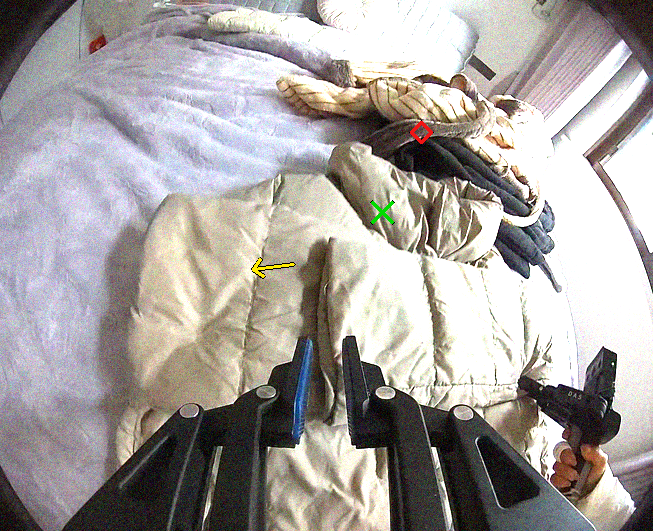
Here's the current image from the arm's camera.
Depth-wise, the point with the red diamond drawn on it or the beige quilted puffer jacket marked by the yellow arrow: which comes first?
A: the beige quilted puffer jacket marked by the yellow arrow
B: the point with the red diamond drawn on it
A: the beige quilted puffer jacket marked by the yellow arrow
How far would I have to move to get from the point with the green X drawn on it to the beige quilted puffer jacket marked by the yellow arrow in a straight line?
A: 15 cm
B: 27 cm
A: 15 cm
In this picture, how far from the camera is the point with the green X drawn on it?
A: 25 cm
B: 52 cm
A: 25 cm
